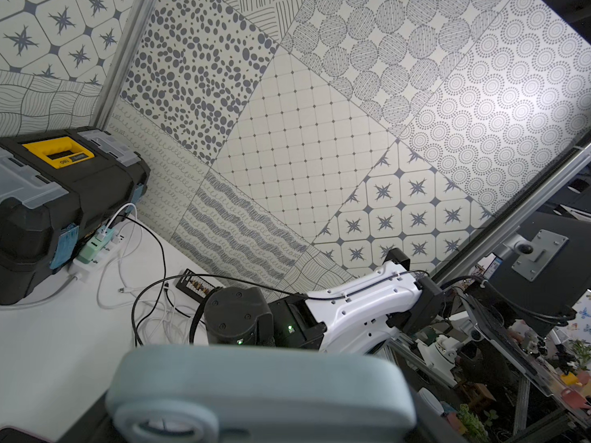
### Distance to the spot at pixel (x=28, y=139) exceeds distance to the spot at pixel (x=259, y=303) by how much?
Roughly 6.3 in.

### Now find how far the spot at pixel (x=305, y=220) is from the spot at pixel (x=100, y=402).
Roughly 28.8 in.

### i need the depth for the spot at pixel (x=499, y=209)
Roughly 30.4 in.

### Give me the depth of the spot at pixel (x=100, y=402).
Roughly 2.6 in.

### How far is the spot at pixel (x=415, y=191) located from the spot at pixel (x=259, y=303)?
Roughly 23.6 in.

### Give me the range from the camera to the spot at pixel (x=415, y=191).
Roughly 29.9 in.

### Say which is nearer to the lens: the spot at pixel (x=305, y=220) or the spot at pixel (x=440, y=295).
The spot at pixel (x=440, y=295).

